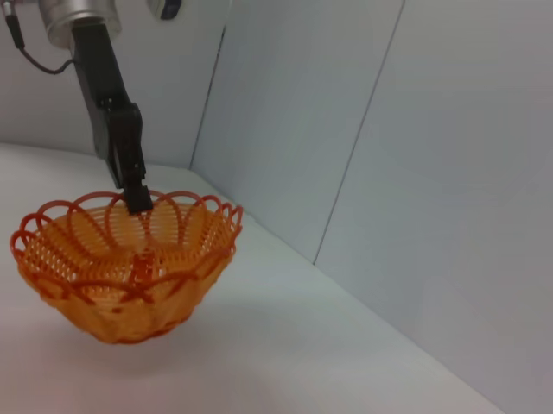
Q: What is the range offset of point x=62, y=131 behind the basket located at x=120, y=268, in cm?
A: 40.1 centimetres
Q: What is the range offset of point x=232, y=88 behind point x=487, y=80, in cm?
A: 36.5 centimetres
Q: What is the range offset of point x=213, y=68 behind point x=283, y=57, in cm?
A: 15.5 centimetres
